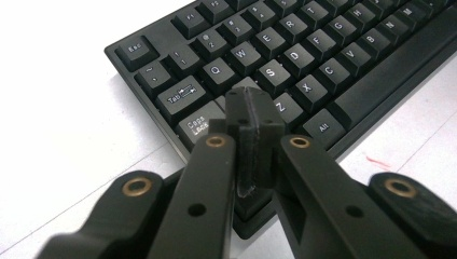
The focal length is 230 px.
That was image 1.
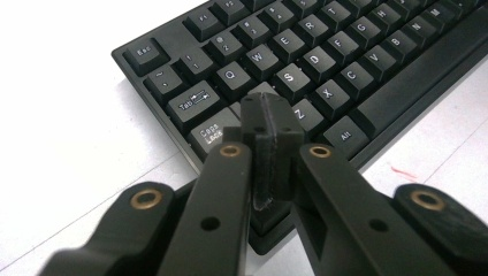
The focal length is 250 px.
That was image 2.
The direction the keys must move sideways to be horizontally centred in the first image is left.
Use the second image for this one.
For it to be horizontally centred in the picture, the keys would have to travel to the left.
